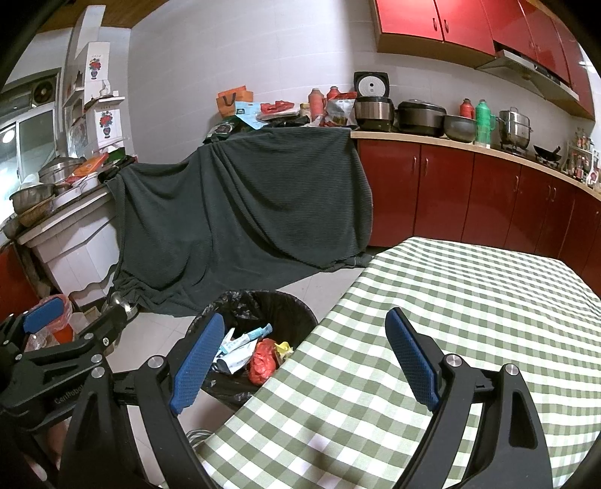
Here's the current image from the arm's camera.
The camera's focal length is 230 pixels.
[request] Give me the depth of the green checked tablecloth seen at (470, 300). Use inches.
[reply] 10.5 in
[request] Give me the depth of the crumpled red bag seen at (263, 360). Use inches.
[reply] 14.1 in
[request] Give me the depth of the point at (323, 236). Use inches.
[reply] 54.9 in
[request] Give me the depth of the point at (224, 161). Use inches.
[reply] 53.4 in
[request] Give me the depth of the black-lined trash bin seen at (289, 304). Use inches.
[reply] 16.0 in
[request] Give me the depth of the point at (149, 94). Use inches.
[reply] 66.7 in
